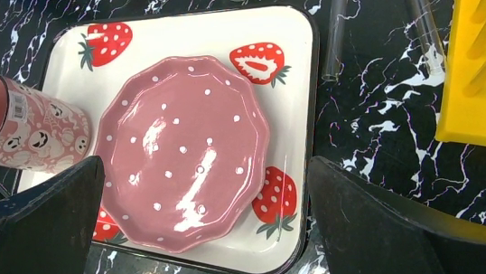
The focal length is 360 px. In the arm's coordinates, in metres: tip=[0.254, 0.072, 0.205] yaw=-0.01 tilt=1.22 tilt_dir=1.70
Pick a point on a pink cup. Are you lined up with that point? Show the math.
Pink cup: pixel (4, 123)
Going straight down, the gripper lands at: (284, 201)
Gap right in the image: about -0.225 m
Gap up in the image: about 0.068 m
Image right, in the arm's axes = (cos(yaw), sin(yaw)) = (cos(-0.01), sin(-0.01)) = (1.000, -0.010)
Image up, in the arm's axes = (-sin(yaw), cos(yaw)) = (0.010, 1.000)
Move = gap right * image right + gap up * image up = -0.225 * (1.000, -0.010) + 0.068 * (0.010, 1.000) = (-0.224, 0.070) m
New position = tip + move = (0.254, 0.072) + (-0.224, 0.070) = (0.030, 0.142) m
Length of the move = sqrt((-0.224)^2 + 0.070^2) = 0.235 m
Lined up (within 0.02 m)? 0.235 >= 0.02, so no
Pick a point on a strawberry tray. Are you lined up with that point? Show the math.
Strawberry tray: pixel (268, 43)
Going straight down, the gripper lands at: (284, 201)
Gap right in the image: about -0.004 m
Gap up in the image: about 0.159 m
Image right, in the arm's axes = (cos(yaw), sin(yaw)) = (cos(-0.01), sin(-0.01)) = (1.000, -0.010)
Image up, in the arm's axes = (-sin(yaw), cos(yaw)) = (0.010, 1.000)
Move = gap right * image right + gap up * image up = -0.004 * (1.000, -0.010) + 0.159 * (0.010, 1.000) = (-0.002, 0.159) m
New position = tip + move = (0.254, 0.072) + (-0.002, 0.159) = (0.252, 0.231) m
Length of the move = sqrt((-0.002)^2 + 0.159^2) = 0.159 m
Lined up (within 0.02 m)? 0.159 >= 0.02, so no
